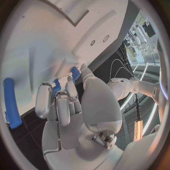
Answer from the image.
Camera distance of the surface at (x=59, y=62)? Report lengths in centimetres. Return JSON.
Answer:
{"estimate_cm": 8.8}
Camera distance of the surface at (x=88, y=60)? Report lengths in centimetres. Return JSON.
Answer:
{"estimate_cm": 16.9}
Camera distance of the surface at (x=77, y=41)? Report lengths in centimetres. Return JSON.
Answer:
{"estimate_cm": 7.2}
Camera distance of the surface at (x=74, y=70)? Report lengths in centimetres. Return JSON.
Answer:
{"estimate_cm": 13.1}
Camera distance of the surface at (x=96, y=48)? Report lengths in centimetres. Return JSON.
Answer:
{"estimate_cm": 12.6}
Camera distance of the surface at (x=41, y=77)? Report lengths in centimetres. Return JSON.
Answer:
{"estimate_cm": 7.2}
